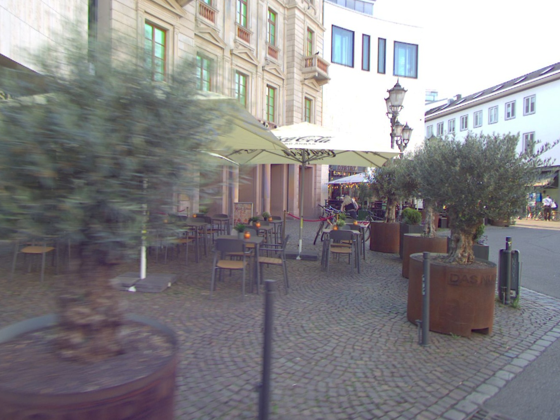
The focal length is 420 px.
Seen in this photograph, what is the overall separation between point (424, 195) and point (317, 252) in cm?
476

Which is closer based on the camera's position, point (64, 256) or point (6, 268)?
point (6, 268)

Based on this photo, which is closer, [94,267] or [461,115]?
[94,267]

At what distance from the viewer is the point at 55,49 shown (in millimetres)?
1718

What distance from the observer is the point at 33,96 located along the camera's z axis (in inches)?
69.5

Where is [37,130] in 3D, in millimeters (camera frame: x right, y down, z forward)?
(-1031, -325, 1698)

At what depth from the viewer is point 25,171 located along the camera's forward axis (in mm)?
1569

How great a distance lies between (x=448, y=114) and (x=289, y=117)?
108 ft

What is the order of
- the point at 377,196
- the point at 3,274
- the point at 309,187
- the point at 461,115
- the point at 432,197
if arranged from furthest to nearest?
1. the point at 461,115
2. the point at 309,187
3. the point at 377,196
4. the point at 3,274
5. the point at 432,197

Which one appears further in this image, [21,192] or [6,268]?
[6,268]

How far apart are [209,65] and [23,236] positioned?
1023 millimetres

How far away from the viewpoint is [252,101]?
2.13m

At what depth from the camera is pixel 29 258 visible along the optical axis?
782 centimetres

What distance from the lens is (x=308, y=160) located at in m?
9.89

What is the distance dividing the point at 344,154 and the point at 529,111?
34525mm

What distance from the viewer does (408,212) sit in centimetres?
971

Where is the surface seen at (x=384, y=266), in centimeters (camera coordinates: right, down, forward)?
(214, 112, 891)

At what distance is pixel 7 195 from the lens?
157 cm

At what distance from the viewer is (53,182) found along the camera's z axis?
1750 millimetres

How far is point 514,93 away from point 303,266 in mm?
39667

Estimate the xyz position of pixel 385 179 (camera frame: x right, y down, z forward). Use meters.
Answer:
(2.78, -0.78, 11.37)

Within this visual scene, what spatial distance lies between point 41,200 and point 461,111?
51670mm

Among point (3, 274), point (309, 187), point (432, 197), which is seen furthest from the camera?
point (309, 187)
